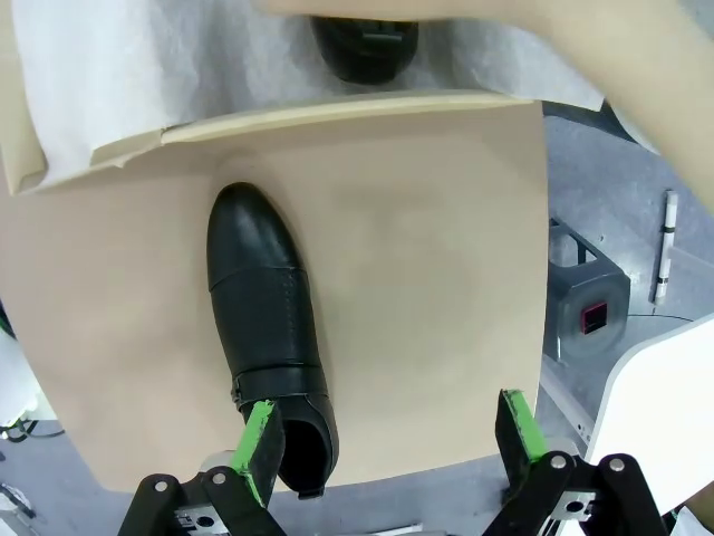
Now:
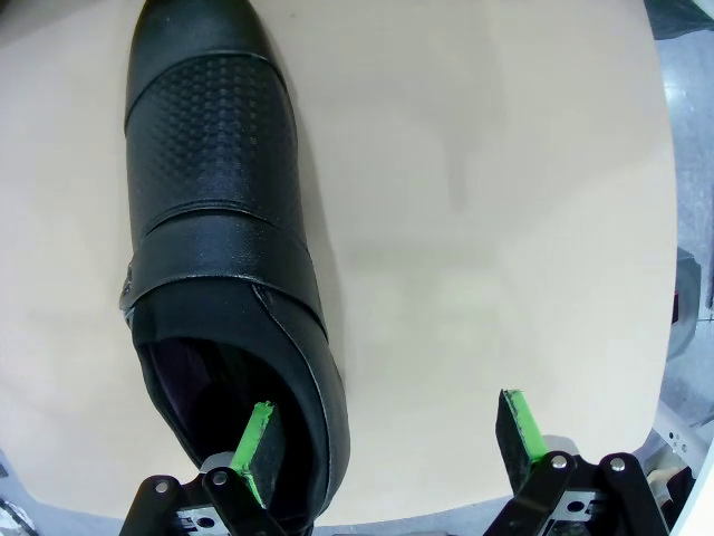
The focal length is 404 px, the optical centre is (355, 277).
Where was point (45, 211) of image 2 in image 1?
[139, 312]
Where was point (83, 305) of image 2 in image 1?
[170, 368]
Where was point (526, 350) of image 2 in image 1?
[437, 390]
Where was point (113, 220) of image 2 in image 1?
[194, 323]
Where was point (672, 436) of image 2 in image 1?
[579, 427]
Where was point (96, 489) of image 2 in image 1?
hidden
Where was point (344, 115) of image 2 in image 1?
[336, 275]
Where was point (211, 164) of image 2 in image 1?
[277, 338]
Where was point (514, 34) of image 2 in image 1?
[442, 221]
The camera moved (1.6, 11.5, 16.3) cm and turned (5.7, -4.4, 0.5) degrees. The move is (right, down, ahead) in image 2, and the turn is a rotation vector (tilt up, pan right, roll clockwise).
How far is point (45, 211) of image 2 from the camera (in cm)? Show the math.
Match in image 1: (139, 312)
Lens distortion: too large to triangulate
Estimated depth ≈ 20.4 cm
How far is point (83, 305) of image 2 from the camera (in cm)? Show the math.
Match in image 1: (170, 368)
Lens distortion: too large to triangulate
Estimated depth ≈ 22.0 cm
